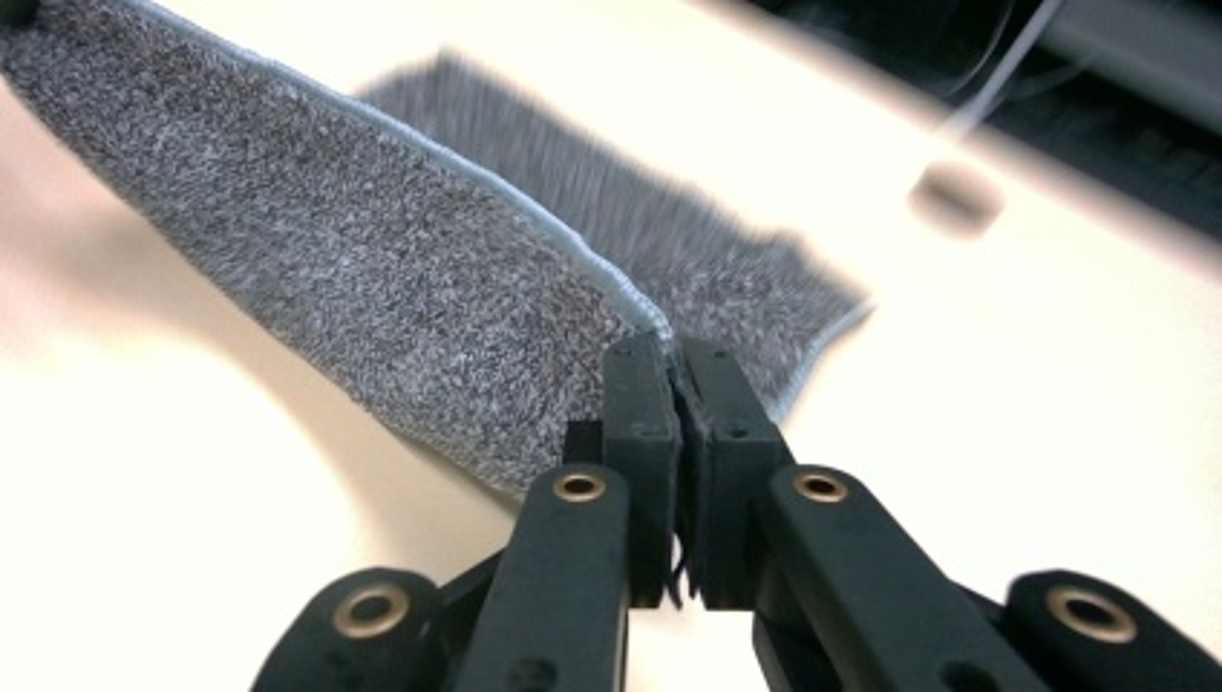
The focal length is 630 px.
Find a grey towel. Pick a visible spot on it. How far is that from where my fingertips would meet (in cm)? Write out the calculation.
Where the fingertips would meet: pixel (659, 382), depth ≈ 11.2 cm
Grey towel: pixel (402, 266), depth ≈ 19.0 cm
Forward = object depth - fingertip depth = 19.0 - 11.2 = 7.8 cm
Right of the fingertips ≈ -7.2 cm
Down from the fingertips ≈ -3.0 cm
Total distance = √(forward² + right² + down²) = √(7.8² + (-7.2)² + (-3.0)²) = 11.0 cm
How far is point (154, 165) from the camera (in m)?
0.203
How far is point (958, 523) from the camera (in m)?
0.250
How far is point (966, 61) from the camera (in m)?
1.805
